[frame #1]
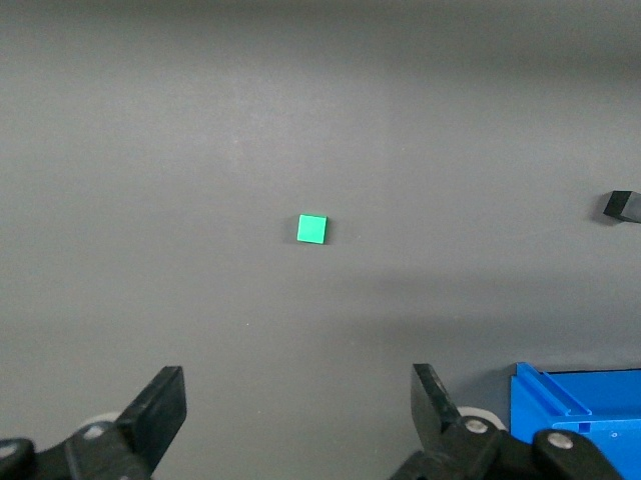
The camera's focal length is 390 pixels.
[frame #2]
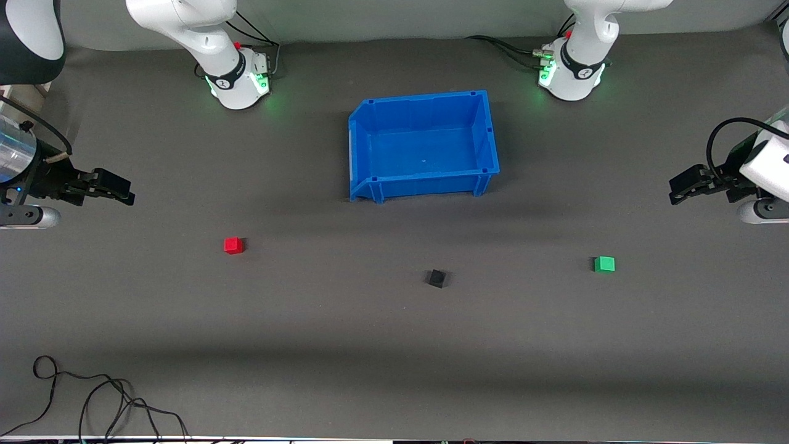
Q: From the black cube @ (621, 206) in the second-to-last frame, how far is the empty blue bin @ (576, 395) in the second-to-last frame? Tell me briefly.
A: Around 10.2 inches.
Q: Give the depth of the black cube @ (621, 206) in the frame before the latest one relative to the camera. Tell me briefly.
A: 20.0 inches from the camera.
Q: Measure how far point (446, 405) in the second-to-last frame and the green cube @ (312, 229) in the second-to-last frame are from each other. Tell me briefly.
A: My estimate is 16.5 inches.
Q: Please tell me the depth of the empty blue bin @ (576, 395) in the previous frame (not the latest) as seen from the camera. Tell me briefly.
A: Its depth is about 20.1 inches.
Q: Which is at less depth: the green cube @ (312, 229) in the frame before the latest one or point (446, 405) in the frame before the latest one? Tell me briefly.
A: point (446, 405) in the frame before the latest one
